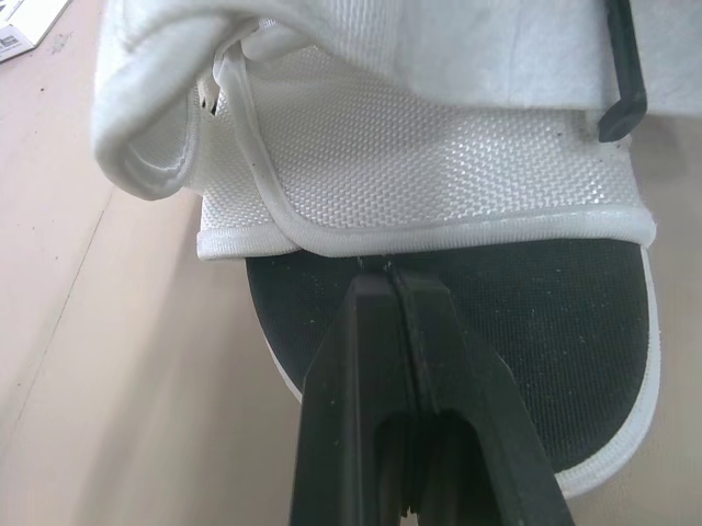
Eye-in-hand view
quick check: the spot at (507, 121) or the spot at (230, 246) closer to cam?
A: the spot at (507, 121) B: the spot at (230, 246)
A
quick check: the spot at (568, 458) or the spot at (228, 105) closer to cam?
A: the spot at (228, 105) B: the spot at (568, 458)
B
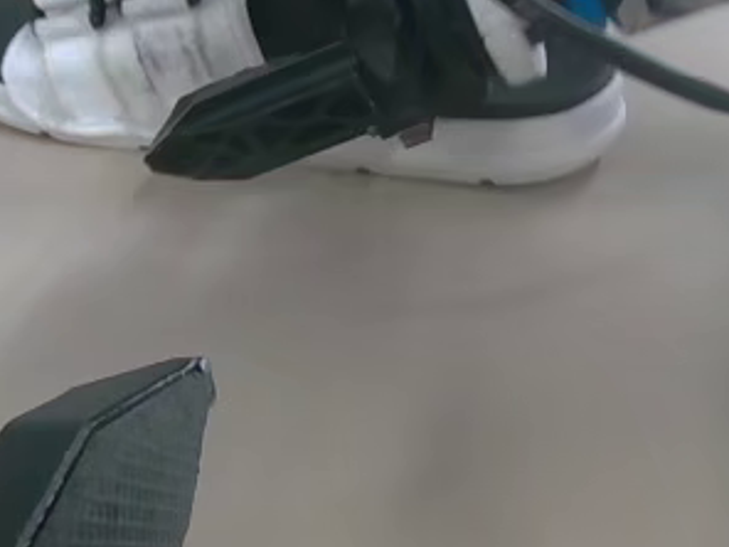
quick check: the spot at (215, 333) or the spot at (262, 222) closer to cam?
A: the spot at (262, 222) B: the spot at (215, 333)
B
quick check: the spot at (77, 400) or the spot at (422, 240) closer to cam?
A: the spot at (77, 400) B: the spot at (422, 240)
A
